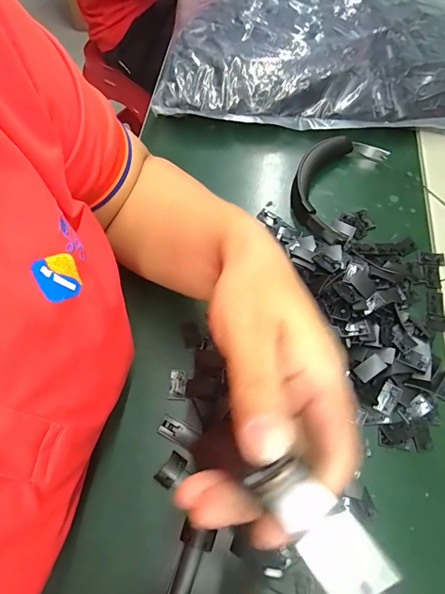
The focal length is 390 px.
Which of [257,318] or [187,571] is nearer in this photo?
[257,318]

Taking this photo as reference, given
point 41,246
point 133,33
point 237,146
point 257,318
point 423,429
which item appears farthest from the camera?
point 133,33

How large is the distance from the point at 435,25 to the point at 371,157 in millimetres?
192

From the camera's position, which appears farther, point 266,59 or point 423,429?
point 266,59

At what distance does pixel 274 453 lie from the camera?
0.15 m

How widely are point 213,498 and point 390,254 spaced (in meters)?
0.33

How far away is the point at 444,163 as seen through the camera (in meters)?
0.47

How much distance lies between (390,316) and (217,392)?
17.2 centimetres

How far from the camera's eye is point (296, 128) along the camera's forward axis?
0.48 m

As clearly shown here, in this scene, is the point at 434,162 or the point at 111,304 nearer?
the point at 111,304

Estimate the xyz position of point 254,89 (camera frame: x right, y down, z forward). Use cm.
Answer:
(3.8, -24.5, 45.8)

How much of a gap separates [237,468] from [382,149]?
1.280ft

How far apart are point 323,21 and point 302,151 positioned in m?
0.14

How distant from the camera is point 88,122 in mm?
242

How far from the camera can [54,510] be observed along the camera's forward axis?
0.671ft

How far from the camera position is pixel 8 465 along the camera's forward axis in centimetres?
18.4

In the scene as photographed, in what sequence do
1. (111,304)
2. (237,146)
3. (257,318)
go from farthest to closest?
(237,146), (111,304), (257,318)

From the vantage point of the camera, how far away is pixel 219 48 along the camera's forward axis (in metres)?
0.45

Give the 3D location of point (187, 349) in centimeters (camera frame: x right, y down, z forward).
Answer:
(-3.3, 4.8, 36.1)

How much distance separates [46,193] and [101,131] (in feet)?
0.27

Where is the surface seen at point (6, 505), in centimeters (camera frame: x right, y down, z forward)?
(-10.1, 9.8, 18.2)

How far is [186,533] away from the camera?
283mm

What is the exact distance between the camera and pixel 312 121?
1.552 feet
